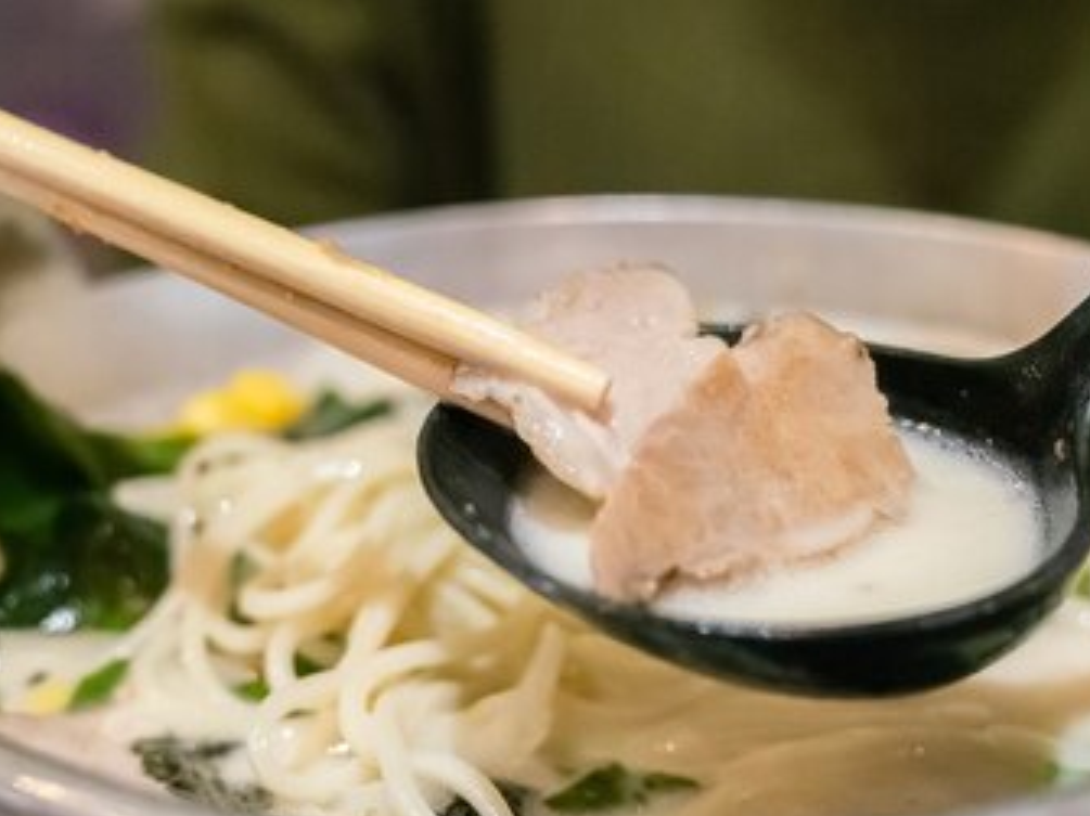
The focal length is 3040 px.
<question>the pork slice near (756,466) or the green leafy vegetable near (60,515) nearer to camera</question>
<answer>I'd say the pork slice.</answer>
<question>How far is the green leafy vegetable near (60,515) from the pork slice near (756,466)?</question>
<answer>The distance is about 4.9 in.</answer>
